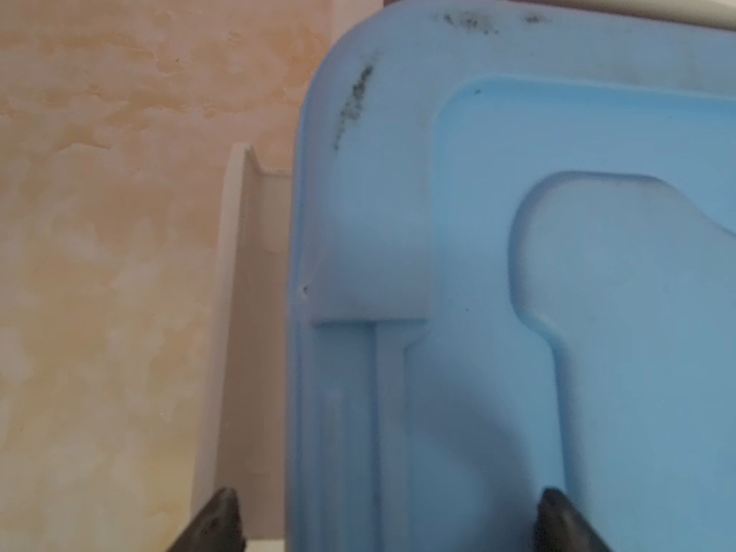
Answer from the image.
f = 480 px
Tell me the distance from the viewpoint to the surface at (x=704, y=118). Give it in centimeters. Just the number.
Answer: 12.2
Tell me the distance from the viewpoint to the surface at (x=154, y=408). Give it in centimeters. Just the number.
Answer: 25.3
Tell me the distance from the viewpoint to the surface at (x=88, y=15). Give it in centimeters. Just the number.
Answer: 27.9
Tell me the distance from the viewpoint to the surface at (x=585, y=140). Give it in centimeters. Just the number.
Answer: 11.4
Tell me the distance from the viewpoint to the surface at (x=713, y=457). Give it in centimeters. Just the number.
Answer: 10.9
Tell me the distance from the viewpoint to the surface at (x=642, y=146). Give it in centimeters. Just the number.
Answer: 11.7
